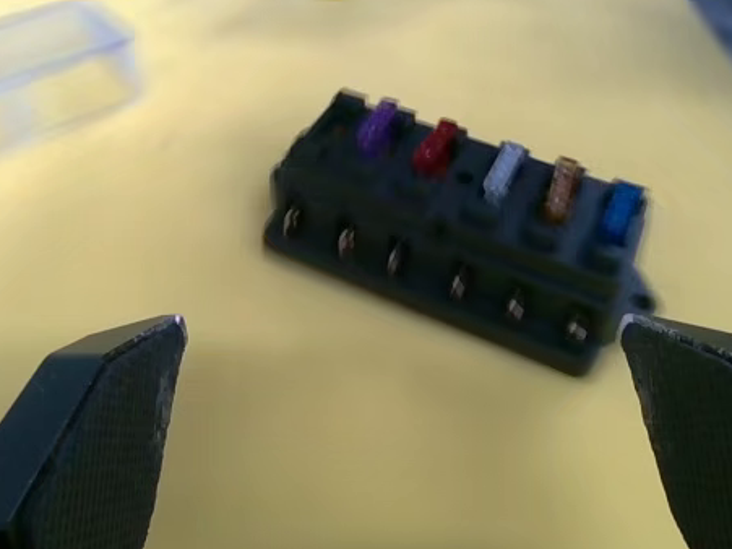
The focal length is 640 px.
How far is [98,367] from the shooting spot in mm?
71

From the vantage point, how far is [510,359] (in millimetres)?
158

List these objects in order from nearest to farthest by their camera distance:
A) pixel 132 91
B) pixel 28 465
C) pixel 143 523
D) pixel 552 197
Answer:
pixel 28 465 → pixel 143 523 → pixel 552 197 → pixel 132 91

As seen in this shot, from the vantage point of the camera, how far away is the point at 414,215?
0.503 feet

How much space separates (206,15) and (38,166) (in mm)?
103

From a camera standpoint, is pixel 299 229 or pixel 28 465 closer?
pixel 28 465

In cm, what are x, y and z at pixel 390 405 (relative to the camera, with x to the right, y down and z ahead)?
(0.5, 3.0, 14.7)

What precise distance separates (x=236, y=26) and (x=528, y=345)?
6.95 inches

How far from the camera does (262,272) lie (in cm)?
17.3

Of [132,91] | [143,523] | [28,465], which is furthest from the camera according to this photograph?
[132,91]

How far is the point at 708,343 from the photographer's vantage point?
0.269 feet

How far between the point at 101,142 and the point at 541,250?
5.51 inches

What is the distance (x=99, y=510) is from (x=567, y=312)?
0.372 feet

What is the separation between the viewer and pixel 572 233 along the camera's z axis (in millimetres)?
152

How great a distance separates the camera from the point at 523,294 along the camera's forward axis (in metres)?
0.153

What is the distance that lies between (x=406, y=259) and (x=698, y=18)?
0.217 meters

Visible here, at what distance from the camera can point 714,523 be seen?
0.253 ft

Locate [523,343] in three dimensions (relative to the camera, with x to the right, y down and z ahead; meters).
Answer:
(0.038, 0.016, 0.155)

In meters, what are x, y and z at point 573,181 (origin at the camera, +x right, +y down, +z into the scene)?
(0.050, -0.023, 0.157)

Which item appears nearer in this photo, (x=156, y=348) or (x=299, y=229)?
(x=156, y=348)

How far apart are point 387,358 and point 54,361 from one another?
0.094 metres

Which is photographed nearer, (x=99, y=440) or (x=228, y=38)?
(x=99, y=440)

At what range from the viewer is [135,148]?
200 millimetres
